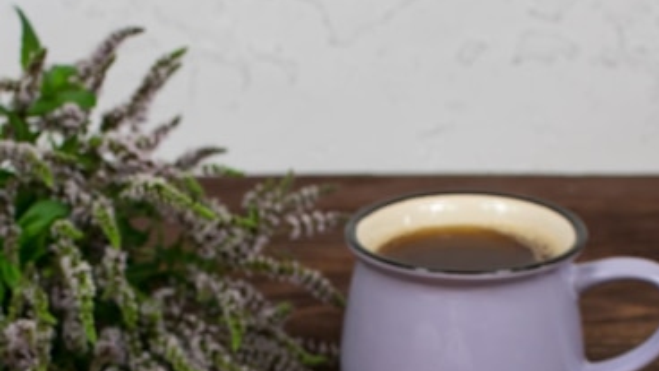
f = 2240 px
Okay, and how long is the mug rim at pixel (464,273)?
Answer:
8.6 cm end to end.
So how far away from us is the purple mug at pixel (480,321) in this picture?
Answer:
That's 76.3 cm.
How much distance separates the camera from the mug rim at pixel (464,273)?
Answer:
75.4 cm.
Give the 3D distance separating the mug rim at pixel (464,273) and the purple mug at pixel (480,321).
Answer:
Somewhere around 1.9 cm.
